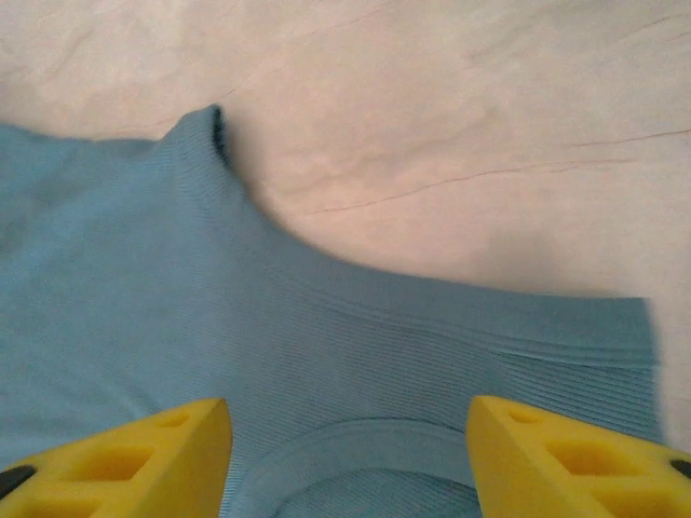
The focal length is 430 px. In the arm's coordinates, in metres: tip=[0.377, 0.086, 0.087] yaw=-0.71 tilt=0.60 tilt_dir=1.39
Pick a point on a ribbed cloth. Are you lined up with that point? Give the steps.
Ribbed cloth: pixel (154, 294)
Spot straight below the gripper: (409, 361)
Offset right in the picture ≈ -0.125 m
Offset up in the picture ≈ 0.026 m
Picture right, in the arm's axes = (cos(yaw), sin(yaw)) = (cos(-0.71), sin(-0.71)) = (0.758, -0.652)
Picture up, in the arm's axes = (-sin(yaw), cos(yaw)) = (0.652, 0.758)
Move = offset right · picture right + offset up · picture up = -0.125 · (0.758, -0.652) + 0.026 · (0.652, 0.758) = (-0.078, 0.101) m
New position = tip + move = (0.377, 0.086) + (-0.078, 0.101) = (0.299, 0.187) m
Distance to move = √((-0.078)² + 0.101²) = 0.128 m
Lined up (within 0.02 m)? 0.128 ≥ 0.02, so no
